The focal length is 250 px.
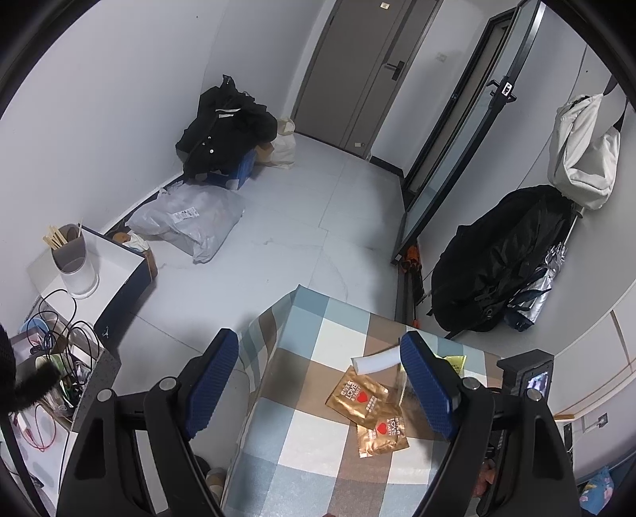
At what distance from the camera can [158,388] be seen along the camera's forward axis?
0.210 ft

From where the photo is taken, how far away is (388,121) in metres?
1.925

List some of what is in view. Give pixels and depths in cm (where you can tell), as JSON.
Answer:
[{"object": "grey mail bag", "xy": [187, 217], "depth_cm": 76.6}, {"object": "white side table", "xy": [103, 263]}, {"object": "door", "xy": [370, 72], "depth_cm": 163.2}, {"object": "checked tablecloth", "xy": [310, 469], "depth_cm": 18.2}, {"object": "black bag", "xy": [501, 259], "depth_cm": 42.2}]

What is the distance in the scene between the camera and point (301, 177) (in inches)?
58.98

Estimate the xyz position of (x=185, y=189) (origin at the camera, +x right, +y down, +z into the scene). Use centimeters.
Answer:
(-54.3, -33.2, 86.1)

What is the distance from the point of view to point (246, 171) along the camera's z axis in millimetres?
1164

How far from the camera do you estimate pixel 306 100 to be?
1.955m

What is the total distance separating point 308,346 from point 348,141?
236.0 cm

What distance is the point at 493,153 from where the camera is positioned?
0.710 m

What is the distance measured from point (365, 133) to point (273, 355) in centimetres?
236.5

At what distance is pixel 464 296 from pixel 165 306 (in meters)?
0.846

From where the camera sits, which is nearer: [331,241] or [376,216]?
[331,241]

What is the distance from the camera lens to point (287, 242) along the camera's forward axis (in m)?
1.043

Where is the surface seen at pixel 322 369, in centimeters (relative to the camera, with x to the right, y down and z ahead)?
(0.6, 11.3, 26.5)

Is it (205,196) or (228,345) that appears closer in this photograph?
(228,345)

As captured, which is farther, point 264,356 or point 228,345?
point 264,356

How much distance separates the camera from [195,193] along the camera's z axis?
33.90 inches

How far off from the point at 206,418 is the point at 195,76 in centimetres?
117.2
